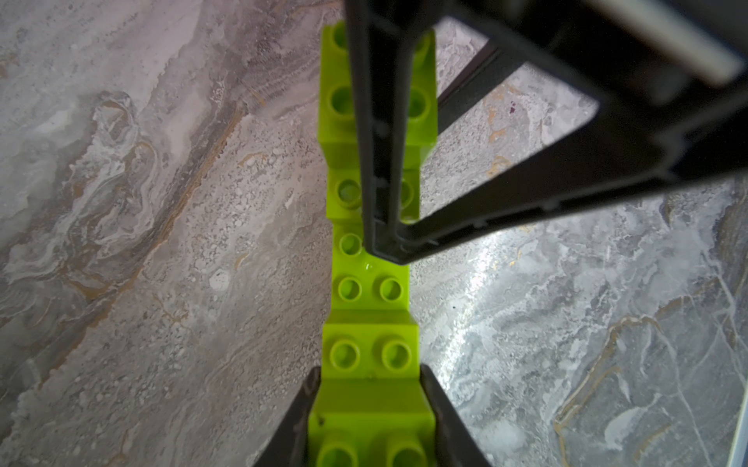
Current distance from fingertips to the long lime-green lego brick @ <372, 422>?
31 mm
